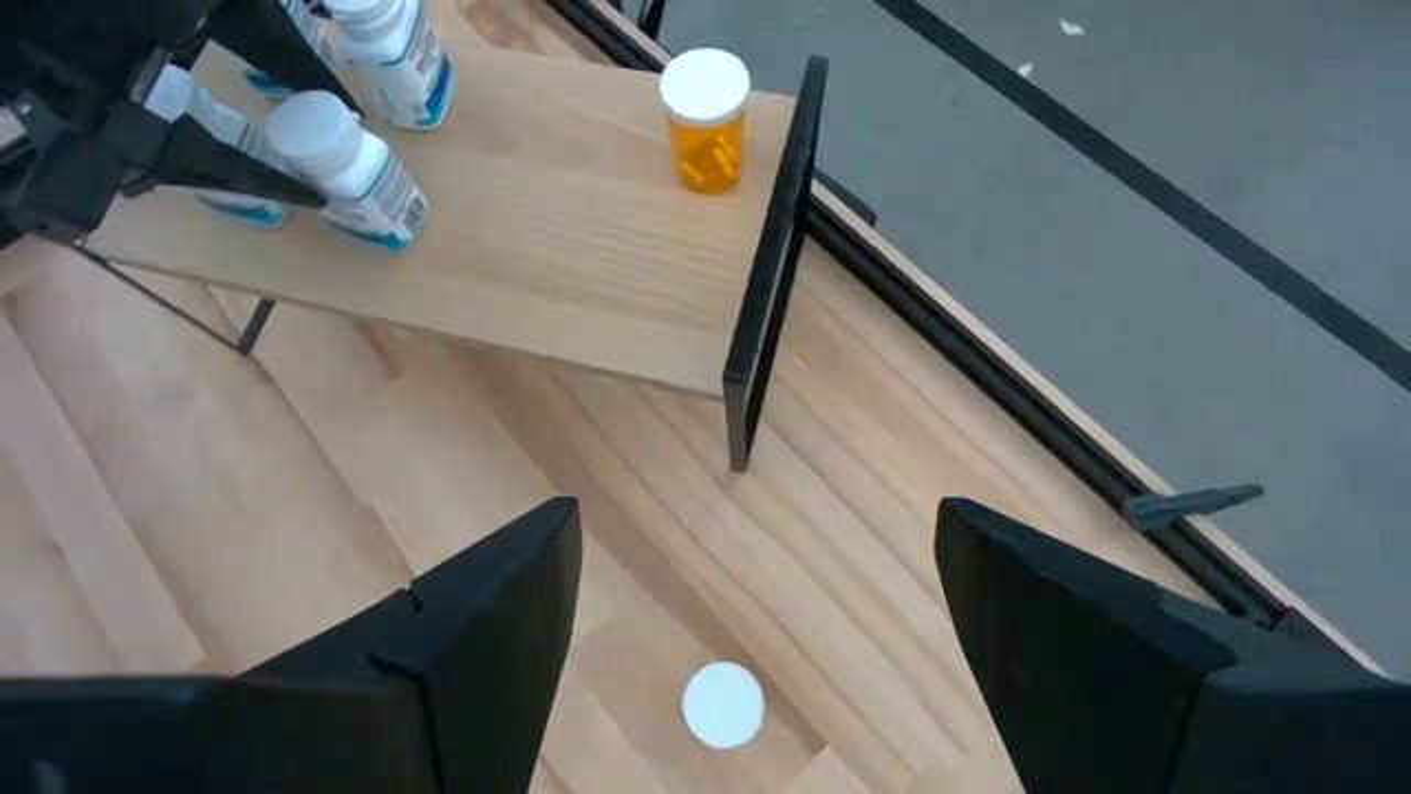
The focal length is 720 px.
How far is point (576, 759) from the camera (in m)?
0.45
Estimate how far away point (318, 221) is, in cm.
41.7
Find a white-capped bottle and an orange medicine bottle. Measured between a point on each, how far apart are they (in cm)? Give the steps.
White-capped bottle: pixel (336, 153), depth ≈ 33.8 cm
Orange medicine bottle: pixel (702, 84), depth ≈ 35.3 cm
Offset in the image plane ≈ 17.8 cm
Depth offset = 35.3 - 33.8 = 1.5 cm
Straight-line distance = √(offset in the image plane² + depth offset²) = √(17.8² + 1.5²) = 17.9 cm
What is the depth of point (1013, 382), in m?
0.50
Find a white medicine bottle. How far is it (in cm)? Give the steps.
Pixel: (393, 51)
Edges: (357, 73), (438, 39)
Size in pixels = √((438 - 357)² + (73 - 39)²) = 88 px
Physical size ≈ 5.0 cm
Depth = focal length × physical size / size in pixels = 720 × 5.0 / 88 = 40.9 cm
